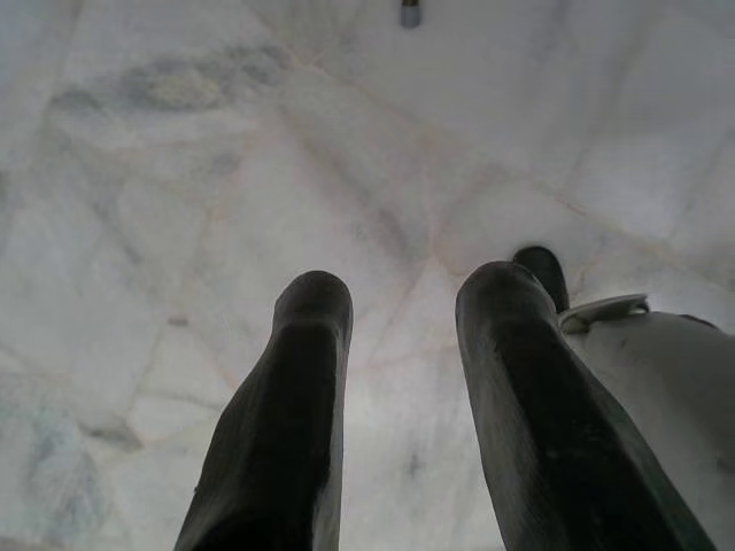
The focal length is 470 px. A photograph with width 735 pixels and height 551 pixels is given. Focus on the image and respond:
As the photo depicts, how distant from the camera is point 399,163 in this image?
0.61m

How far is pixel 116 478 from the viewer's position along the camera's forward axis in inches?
29.76

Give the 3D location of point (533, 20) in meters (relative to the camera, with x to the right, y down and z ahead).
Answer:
(0.195, -0.308, 0.566)

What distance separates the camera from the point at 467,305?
3.65 inches

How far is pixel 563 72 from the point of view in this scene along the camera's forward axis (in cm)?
56.8

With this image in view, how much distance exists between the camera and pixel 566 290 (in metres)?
0.60

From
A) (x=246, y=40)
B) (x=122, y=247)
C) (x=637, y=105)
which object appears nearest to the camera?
(x=637, y=105)

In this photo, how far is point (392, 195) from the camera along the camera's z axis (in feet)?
2.03

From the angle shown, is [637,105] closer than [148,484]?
Yes

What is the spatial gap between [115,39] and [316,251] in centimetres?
42.6

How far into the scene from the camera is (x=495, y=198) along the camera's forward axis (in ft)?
1.96

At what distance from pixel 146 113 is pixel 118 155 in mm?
77

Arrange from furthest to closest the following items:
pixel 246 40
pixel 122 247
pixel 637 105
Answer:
pixel 122 247, pixel 246 40, pixel 637 105

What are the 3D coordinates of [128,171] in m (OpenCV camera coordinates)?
(-0.359, -0.151, 0.690)

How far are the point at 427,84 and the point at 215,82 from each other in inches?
11.44

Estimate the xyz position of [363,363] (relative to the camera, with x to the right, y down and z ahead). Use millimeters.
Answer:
(-12, 124, 655)

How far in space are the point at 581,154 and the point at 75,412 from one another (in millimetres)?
843

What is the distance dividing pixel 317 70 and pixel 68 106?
1.289ft

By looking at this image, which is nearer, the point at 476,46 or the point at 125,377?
the point at 476,46

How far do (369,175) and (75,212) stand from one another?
46.2cm

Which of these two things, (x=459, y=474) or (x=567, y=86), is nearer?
(x=567, y=86)

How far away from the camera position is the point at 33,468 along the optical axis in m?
0.78

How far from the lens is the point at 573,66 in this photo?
0.57m
